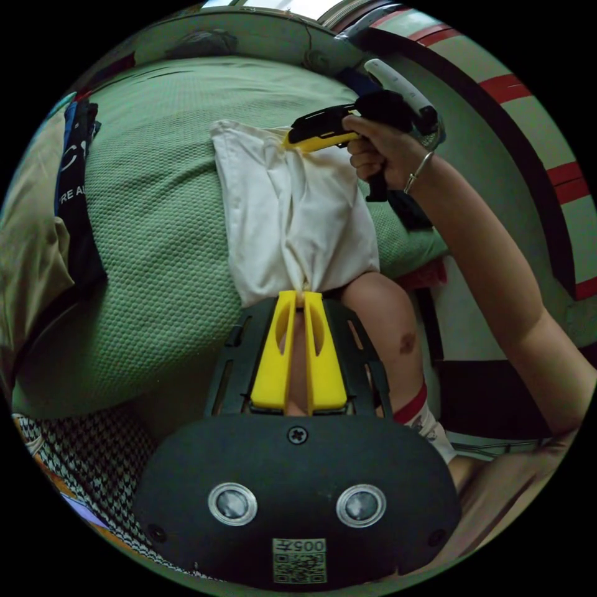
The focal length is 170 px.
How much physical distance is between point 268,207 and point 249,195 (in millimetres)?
38

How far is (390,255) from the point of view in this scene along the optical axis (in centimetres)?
40.1

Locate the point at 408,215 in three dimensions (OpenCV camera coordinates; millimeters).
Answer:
(317, -259, 419)

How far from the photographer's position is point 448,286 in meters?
1.180

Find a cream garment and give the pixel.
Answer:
(292, 211)

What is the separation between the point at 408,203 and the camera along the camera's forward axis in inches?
16.67

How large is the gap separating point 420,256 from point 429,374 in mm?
1669

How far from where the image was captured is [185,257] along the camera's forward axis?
0.203 meters

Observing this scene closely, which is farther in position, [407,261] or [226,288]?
[407,261]

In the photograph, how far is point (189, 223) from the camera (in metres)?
0.202

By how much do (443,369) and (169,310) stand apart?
7.528 ft

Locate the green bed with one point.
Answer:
[161,186]

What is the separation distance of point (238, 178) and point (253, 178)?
2.8 cm

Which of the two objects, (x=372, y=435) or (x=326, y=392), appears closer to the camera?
(x=372, y=435)

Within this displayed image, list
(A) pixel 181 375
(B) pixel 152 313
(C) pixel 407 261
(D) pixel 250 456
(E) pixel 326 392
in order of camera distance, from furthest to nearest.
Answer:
1. (C) pixel 407 261
2. (A) pixel 181 375
3. (B) pixel 152 313
4. (E) pixel 326 392
5. (D) pixel 250 456

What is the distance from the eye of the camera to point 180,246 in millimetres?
198

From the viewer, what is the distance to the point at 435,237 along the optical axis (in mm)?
589

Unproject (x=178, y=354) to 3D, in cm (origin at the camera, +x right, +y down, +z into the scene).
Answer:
(-17.1, 7.0, 20.0)

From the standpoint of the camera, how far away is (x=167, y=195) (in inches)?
7.39
